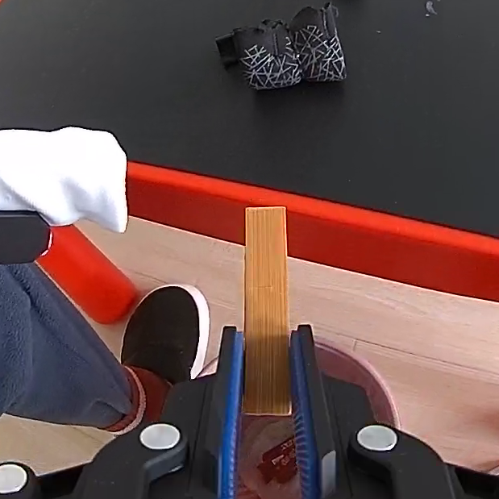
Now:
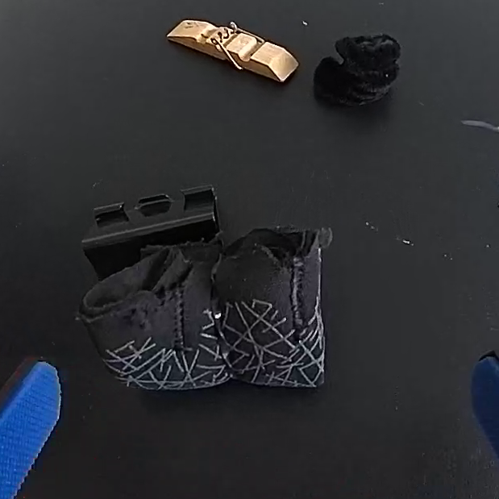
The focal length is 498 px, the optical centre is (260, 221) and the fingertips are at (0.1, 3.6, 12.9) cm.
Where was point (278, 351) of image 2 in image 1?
[322, 50]
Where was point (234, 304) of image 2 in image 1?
[299, 31]
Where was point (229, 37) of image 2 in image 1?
out of view
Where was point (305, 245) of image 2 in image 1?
[326, 4]
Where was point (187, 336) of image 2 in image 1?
[279, 48]
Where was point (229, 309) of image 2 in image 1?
[297, 34]
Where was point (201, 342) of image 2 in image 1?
[286, 51]
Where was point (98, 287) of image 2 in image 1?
[226, 58]
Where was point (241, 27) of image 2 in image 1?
out of view
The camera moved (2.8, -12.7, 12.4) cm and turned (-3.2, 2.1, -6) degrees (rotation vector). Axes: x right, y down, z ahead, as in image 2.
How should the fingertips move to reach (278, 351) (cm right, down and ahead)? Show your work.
Same point in image 1: (322, 50)
Lens distortion: small
With the camera's turn undone = (322, 50) rotated by (3.2, -2.1, 6) degrees = (324, 26)
Parallax in y = 26 - 351 = -325 px
Pixels from centre = 26 - 221 = -195 px
Depth = (focal length * move down - pixels from centre * move ahead) / parallax = (498 * (-12.7) - (-195) * 12.4) / (-325) = (-6324.6 - (-2418)) / (-325) = -3906.6 / (-325) = 12.0 cm
Right of the camera = (x - centre x) * depth / focal length = (278 - 260) * 12.0 / 498 = 0.4 cm
Down from the camera = (y - centre y) * depth / focal length = (351 - 221) * 12.0 / 498 = 3.1 cm
From the fingertips = (right, down, depth) - fingertips = (0.4, 3.1, 12.0) - (0.1, 3.6, 12.9) = (0.3, -0.5, -0.9) cm
Between the fingers? yes
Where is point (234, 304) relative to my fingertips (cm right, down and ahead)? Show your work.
Same point in image 1: (299, 31)
Lens distortion: large, but it has little effect on this depth
With the camera's turn undone = (299, 31) rotated by (3.2, -2.1, 6) degrees = (303, 3)
Parallax in y = 3 - 304 = -301 px
Pixels from centre = 3 - 221 = -218 px
Depth = (focal length * move down - pixels from centre * move ahead) / parallax = (498 * (-12.7) - (-218) * 12.4) / (-301) = (-6324.6 - (-2703.2)) / (-301) = -3621.4 / (-301) = 12.0 cm
Right of the camera = (x - centre x) * depth / focal length = (234 - 260) * 12.0 / 498 = -0.6 cm
Down from the camera = (y - centre y) * depth / focal length = (304 - 221) * 12.0 / 498 = 2.0 cm
From the fingertips = (right, down, depth) - fingertips = (-0.6, 2.0, 12.0) - (0.1, 3.6, 12.9) = (-0.7, -1.6, -0.9) cm
Between the fingers? maybe
